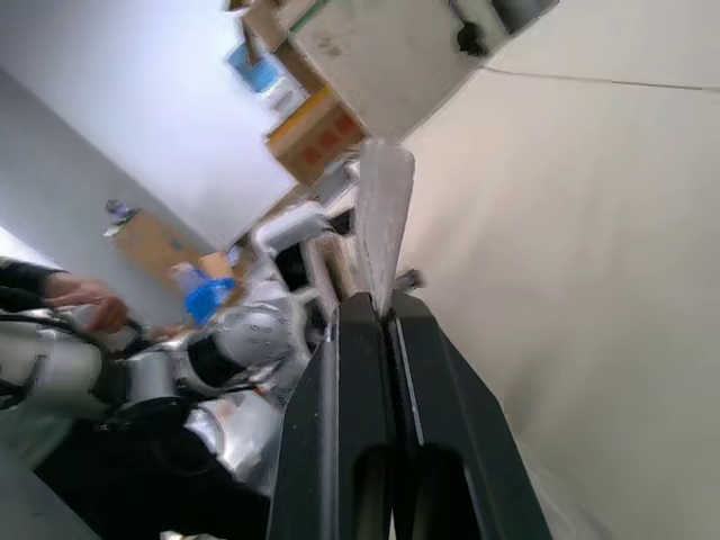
<question>Find the distance between the surface at 227,356 and the camera. I need it in inches. Round it. Leave out the unit.</question>
<answer>16</answer>
<question>What's the 3D distance the surface at 74,280 to the surface at 236,316, in inches? Round it. Leave out the unit.</question>
<answer>26</answer>
<question>What margin of depth does the surface at 74,280 have over the surface at 61,387, in inches? Round it. Leave out the unit.</question>
<answer>20</answer>
<question>How far is the surface at 227,356 to the surface at 61,387, in inches? Round it. Leave out the unit.</question>
<answer>5</answer>
<question>Find the distance between the surface at 268,244 and the camera. I need it in inches. Round it. Leave out the unit.</question>
<answer>11</answer>
<question>Estimate the true distance between the surface at 257,239 and the surface at 273,353. I need it in inches. Round it. Leave out the unit.</question>
<answer>6</answer>
<question>Estimate the camera's range to the surface at 236,316. I need it in inches. Round it. Leave out the unit.</question>
<answer>16</answer>
<question>Okay, how far behind the surface at 257,239 does the surface at 273,353 sit, in inches? Round it. Leave out the unit.</question>
<answer>4</answer>
